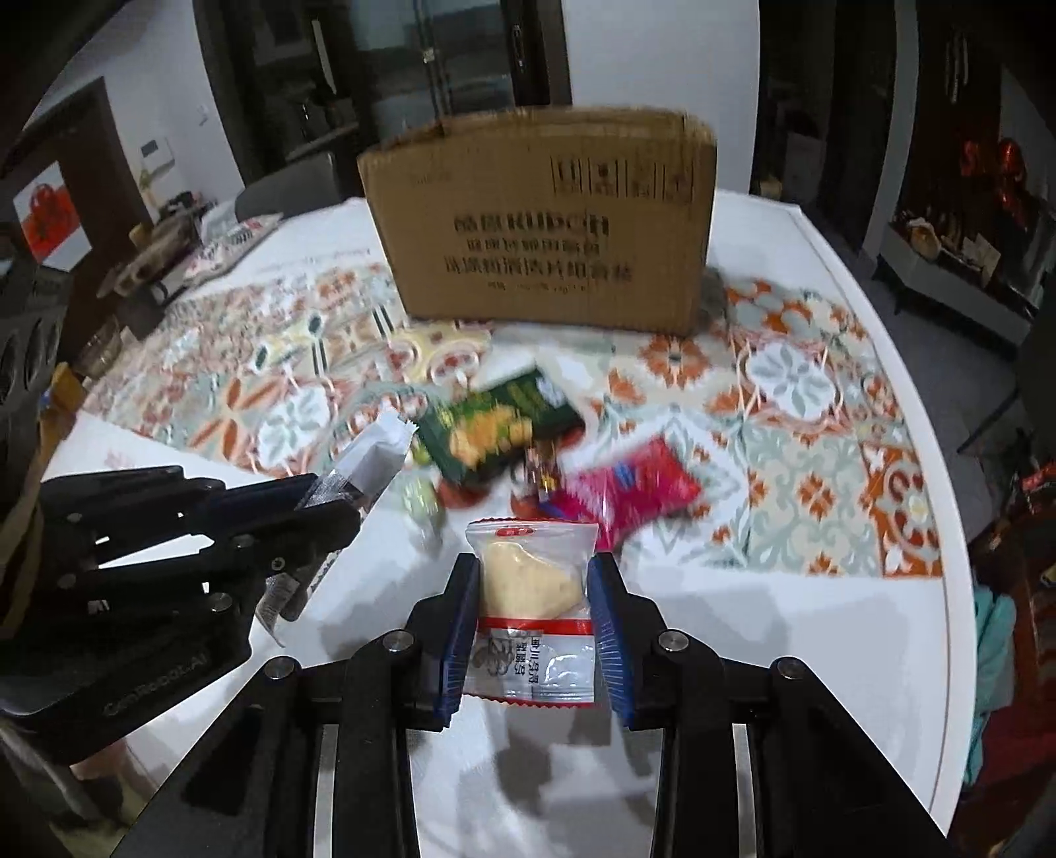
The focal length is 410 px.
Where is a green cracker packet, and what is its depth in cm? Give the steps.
Pixel: (499, 426)
Edges: (431, 461), (558, 387)
Size in the image = sqrt((558 - 431)^2 + (461 - 387)^2) = 147 px
Real size ≈ 8.6 cm
Depth = focal length * real size / size in the image = 410 * 8.6 / 147 = 24.0 cm
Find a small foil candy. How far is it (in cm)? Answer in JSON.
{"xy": [542, 472], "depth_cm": 20.8}
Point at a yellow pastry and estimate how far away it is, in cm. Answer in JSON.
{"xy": [532, 581], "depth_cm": 11.8}
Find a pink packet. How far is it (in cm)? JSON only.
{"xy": [627, 489], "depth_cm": 18.6}
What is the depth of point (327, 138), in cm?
164.5
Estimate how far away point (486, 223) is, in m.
0.235
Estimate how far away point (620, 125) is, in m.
0.258
